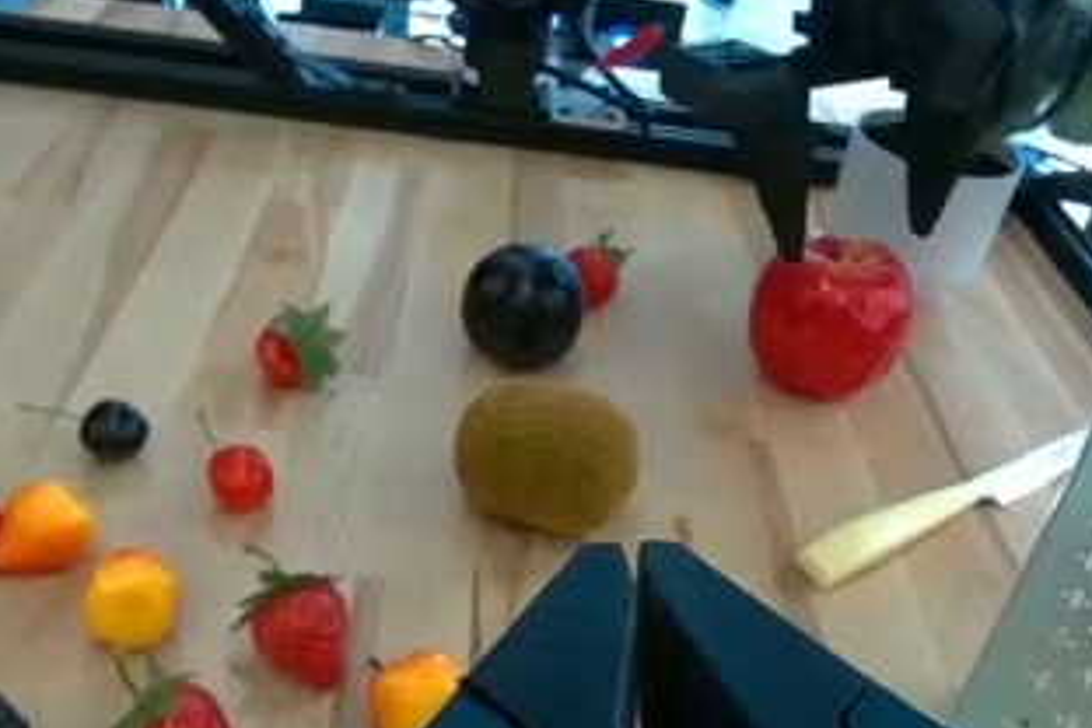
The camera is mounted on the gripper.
Operator: I'd like to know the width of the kiwi at [547, 435]. In millimetres, please. No need to be exact. Just the number.
Robot: 71
